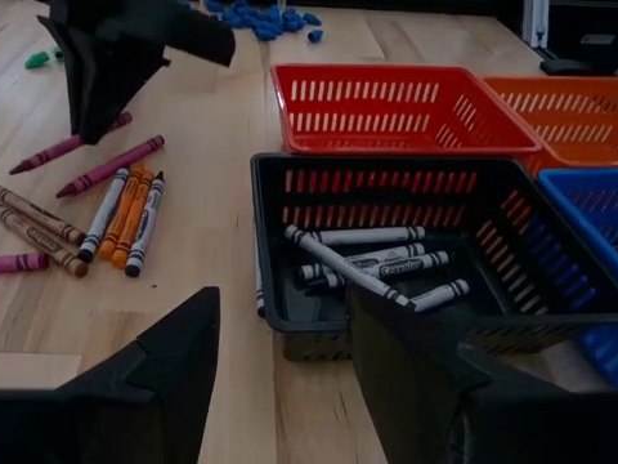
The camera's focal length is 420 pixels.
With x increasing toward the image's left edge, which of the orange crayon at 137,208 or the pale grey crayon at 334,259 has the larger x? Answer: the orange crayon
To centre the black basket at 488,218 in the next shot, should the wrist yaw right or left? Answer: right
